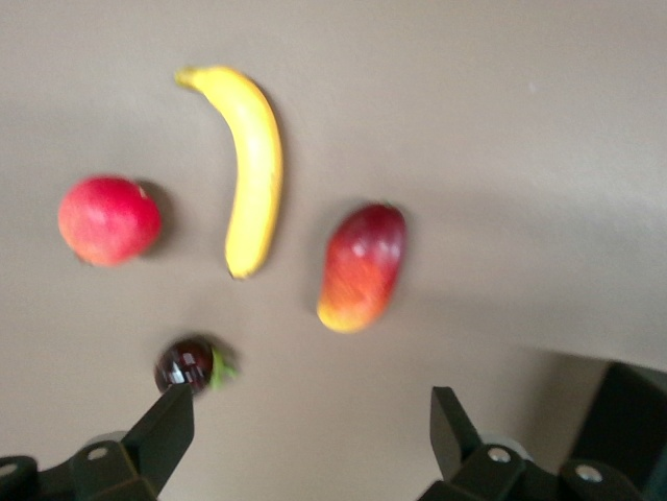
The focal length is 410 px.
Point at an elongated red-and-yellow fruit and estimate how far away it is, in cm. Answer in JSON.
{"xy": [363, 267], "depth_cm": 33.3}
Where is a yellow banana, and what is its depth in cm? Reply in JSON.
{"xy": [249, 172], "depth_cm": 34.2}
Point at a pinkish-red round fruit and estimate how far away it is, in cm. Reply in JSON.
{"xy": [107, 220], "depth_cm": 33.4}
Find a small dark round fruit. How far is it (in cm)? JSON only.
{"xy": [188, 366], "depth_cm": 37.6}
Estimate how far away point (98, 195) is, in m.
0.333
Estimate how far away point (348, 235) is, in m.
0.336
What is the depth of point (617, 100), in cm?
33.7
